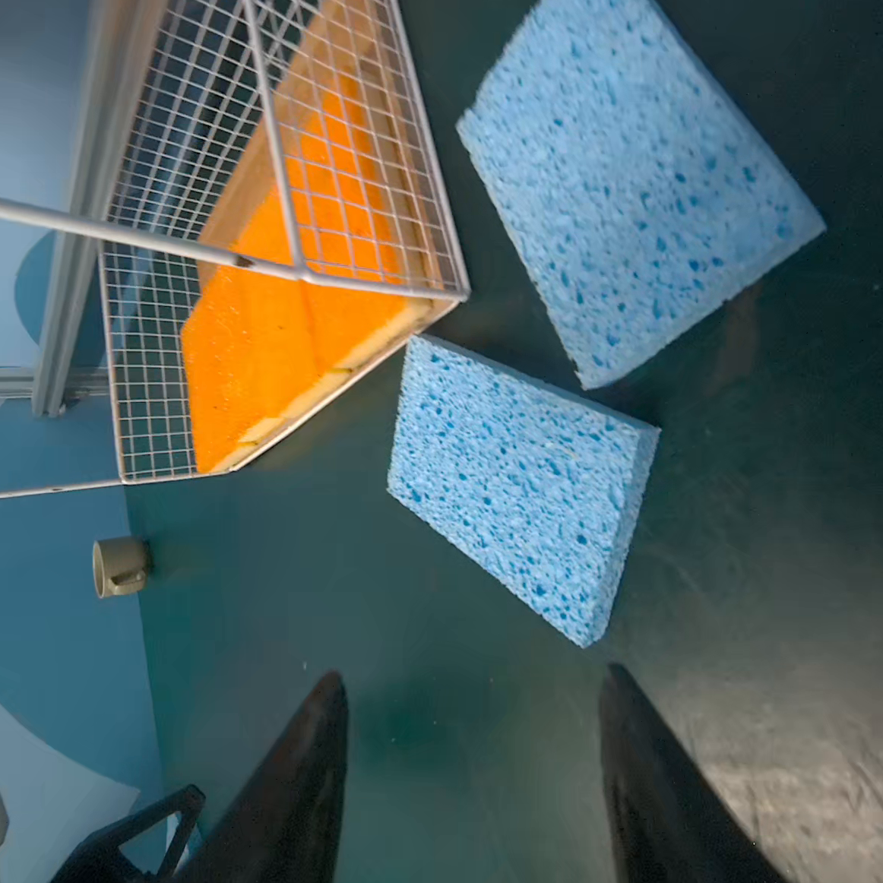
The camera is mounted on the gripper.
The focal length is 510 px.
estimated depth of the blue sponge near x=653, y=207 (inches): 6.0
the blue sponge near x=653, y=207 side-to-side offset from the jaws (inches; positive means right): 2.3
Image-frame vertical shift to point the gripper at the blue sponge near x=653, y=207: up
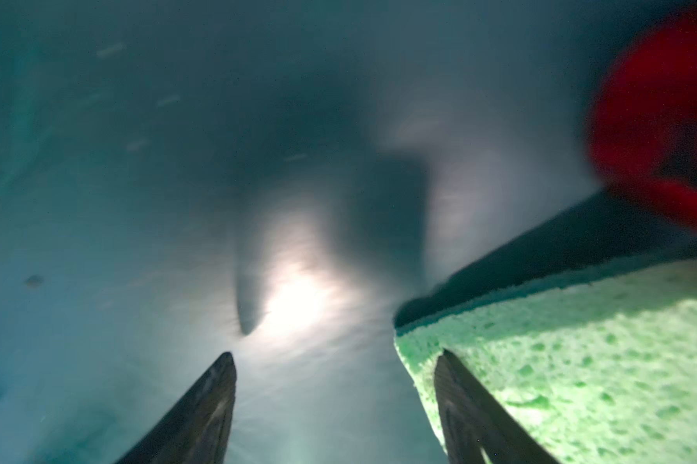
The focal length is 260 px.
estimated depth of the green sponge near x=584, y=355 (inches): 2.9
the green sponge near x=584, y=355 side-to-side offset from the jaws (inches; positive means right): 2.8
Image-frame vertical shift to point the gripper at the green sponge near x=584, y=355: up
